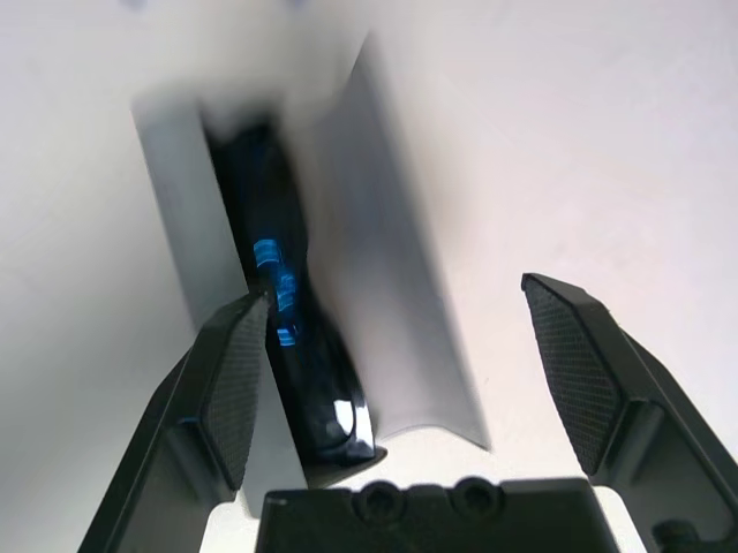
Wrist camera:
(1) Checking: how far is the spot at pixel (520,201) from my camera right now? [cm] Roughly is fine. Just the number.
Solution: 24
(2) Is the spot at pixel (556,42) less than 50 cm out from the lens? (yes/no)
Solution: yes
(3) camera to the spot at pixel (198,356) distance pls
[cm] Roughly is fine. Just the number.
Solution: 9
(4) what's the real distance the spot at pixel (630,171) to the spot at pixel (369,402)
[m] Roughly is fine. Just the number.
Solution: 0.22
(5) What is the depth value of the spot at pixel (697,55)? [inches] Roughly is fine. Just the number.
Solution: 12
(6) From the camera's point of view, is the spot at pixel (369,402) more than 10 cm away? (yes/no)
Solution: yes
